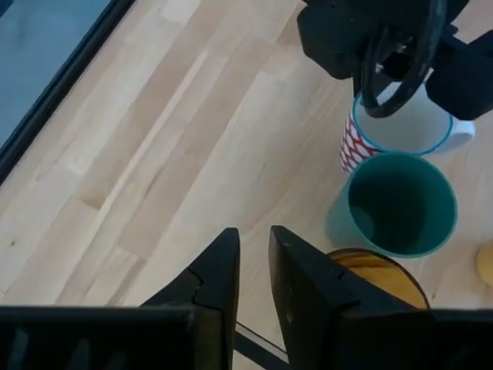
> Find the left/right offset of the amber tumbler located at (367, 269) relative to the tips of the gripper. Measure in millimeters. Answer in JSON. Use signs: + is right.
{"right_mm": 102}
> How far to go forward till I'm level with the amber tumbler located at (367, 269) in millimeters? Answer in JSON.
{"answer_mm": 116}
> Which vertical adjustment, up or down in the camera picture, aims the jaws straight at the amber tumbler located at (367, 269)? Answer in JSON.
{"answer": "down"}
